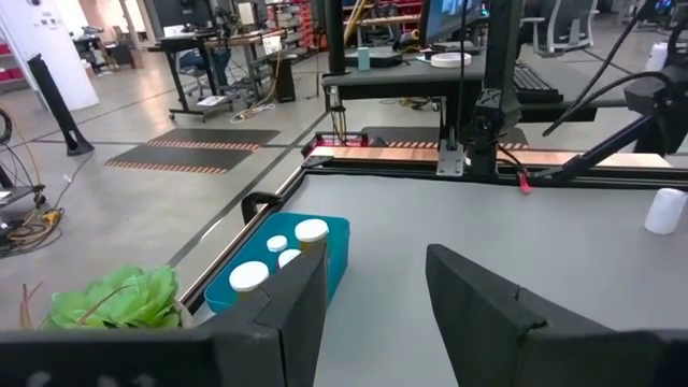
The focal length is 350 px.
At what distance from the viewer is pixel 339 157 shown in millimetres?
819

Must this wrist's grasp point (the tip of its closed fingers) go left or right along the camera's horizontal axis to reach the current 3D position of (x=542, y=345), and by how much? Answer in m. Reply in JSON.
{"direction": "right", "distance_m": 0.020}

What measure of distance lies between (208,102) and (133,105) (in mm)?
1531

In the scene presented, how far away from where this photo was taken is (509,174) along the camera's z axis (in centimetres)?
66.3

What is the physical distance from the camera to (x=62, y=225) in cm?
238.4

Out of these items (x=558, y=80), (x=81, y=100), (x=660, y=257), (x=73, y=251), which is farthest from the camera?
(x=81, y=100)

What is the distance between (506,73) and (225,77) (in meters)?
4.45

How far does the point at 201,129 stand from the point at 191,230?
2.03 metres

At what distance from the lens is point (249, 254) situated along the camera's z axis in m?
0.46

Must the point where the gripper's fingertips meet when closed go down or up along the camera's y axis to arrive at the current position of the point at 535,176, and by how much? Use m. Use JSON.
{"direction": "up", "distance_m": 0.055}

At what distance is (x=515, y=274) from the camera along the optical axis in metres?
0.46

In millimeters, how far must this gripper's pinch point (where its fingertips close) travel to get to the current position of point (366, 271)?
393

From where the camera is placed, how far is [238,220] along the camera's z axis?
2221 millimetres

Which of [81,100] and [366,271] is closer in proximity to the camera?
[366,271]

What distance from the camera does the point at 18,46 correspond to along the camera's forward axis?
4.14 m

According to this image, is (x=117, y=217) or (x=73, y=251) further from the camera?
(x=117, y=217)

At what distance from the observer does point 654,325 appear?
1.228 ft

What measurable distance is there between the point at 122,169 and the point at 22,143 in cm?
174.4

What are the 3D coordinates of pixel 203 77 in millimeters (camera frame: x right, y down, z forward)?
(-1999, -1657, 4835)

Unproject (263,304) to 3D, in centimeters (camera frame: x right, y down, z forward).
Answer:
(-1.6, 2.1, 6.7)

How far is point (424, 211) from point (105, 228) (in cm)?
243.8

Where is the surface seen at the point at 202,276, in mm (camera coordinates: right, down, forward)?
(-203, 113, 488)

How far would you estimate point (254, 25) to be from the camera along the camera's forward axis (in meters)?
4.47

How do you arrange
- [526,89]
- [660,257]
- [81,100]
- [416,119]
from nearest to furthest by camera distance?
[660,257], [526,89], [416,119], [81,100]

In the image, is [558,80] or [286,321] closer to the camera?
[286,321]

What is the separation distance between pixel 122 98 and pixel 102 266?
4.20 m

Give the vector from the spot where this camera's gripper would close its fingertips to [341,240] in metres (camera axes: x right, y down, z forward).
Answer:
(-0.018, 0.038, 0.350)
